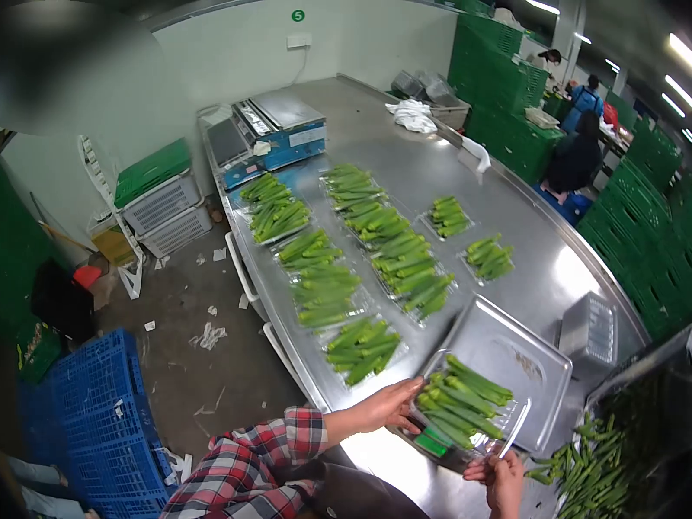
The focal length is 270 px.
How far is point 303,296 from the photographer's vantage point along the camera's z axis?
0.588 metres

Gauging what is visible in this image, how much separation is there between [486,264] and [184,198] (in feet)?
5.469

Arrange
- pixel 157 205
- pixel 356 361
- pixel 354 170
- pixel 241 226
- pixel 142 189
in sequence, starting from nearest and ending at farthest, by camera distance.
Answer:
1. pixel 356 361
2. pixel 241 226
3. pixel 354 170
4. pixel 142 189
5. pixel 157 205

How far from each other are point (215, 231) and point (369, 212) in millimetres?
1445

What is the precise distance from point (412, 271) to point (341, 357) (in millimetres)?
259

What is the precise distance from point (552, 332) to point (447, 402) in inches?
20.32

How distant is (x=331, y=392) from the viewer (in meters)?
0.515

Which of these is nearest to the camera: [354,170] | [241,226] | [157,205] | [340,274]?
[340,274]

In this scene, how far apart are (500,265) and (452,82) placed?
2.018 m

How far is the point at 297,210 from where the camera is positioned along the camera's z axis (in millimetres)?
749

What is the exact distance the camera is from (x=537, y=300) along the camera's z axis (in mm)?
646

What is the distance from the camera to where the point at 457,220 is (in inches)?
30.38

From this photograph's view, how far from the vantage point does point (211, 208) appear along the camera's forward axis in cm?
181.8

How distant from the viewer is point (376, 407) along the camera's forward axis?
13.55 inches

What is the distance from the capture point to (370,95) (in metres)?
1.350

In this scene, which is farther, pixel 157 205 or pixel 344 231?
pixel 157 205

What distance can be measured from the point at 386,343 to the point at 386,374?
6.9cm

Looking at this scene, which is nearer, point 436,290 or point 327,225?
point 436,290

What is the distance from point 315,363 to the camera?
552 millimetres

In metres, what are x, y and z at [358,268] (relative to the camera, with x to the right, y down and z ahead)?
(0.032, 0.022, 0.684)

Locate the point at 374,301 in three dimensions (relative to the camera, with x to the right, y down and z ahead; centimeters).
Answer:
(6.8, 10.0, 63.4)

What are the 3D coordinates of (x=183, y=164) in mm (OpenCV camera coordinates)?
(-1097, -642, 1469)

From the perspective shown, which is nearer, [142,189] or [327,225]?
[327,225]
